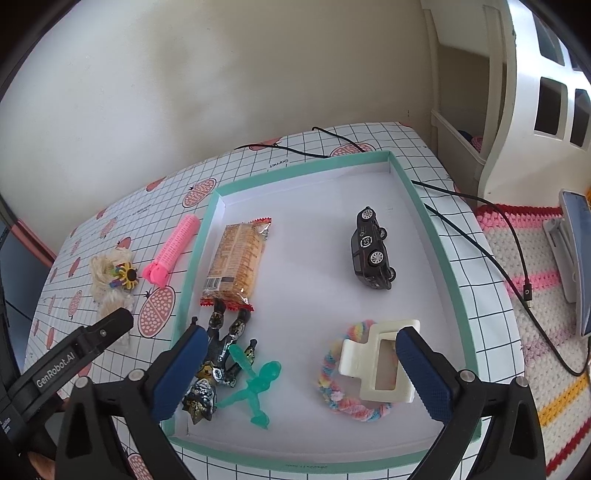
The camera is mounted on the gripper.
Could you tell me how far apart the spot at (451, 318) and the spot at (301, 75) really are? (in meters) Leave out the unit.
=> 0.462
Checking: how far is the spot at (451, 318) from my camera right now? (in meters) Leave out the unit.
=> 0.140
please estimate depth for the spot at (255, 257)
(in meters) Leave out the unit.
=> 0.215
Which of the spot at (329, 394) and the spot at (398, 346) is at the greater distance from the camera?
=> spot at (329, 394)
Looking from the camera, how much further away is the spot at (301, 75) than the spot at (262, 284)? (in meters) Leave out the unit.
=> 0.125
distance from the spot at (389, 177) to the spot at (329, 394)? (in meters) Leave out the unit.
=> 0.239
